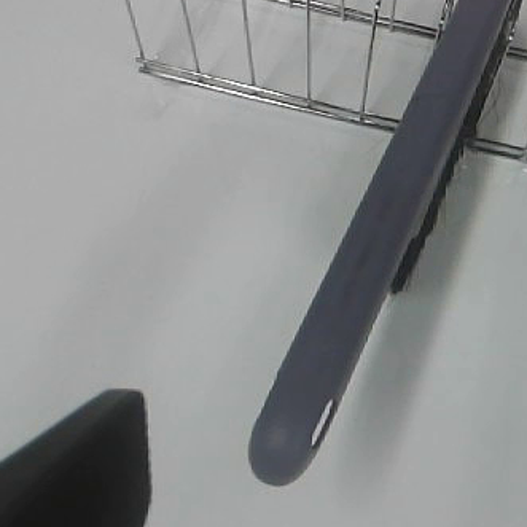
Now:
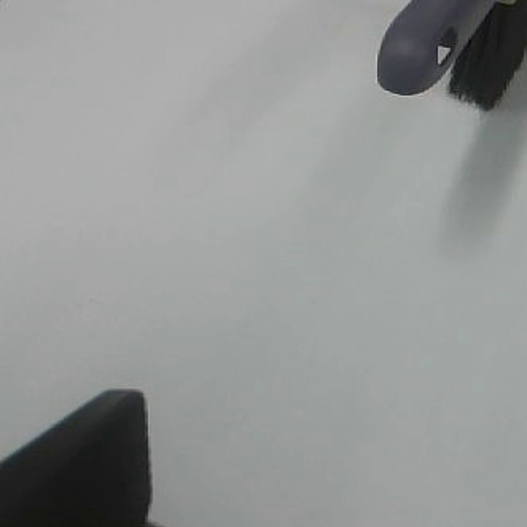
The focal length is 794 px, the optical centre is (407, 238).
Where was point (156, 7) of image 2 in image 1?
[31, 154]
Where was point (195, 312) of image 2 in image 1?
out of view
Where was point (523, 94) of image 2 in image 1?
[434, 268]
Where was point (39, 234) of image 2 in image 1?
out of view
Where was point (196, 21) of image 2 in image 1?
[78, 175]
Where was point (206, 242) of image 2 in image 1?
hidden
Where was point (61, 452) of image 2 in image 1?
on the gripper
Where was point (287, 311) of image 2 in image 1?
out of view
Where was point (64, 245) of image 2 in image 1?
out of view
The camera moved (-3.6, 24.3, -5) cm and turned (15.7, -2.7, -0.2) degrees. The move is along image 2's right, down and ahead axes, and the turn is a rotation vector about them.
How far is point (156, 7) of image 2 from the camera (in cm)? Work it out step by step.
In image 1: (31, 154)
Lens distortion: small
Without the rotation = (31, 154) rotated by (-15.7, 2.7, 0.2) degrees = (73, 371)
Parallax in y = 371 - 7 = 364 px
Pixels from centre = 371 - 238 = 133 px
Depth = (focal length × move down - pixels from centre × move ahead) / parallax = (794 × 24.3 - 133 × (-5)) / 364 = (19294.2 - (-665)) / 364 = 19959.2 / 364 = 54.8 cm
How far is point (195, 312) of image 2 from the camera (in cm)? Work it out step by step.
In image 1: out of view, so can't triangulate
Estimated depth ≈ 39.6 cm
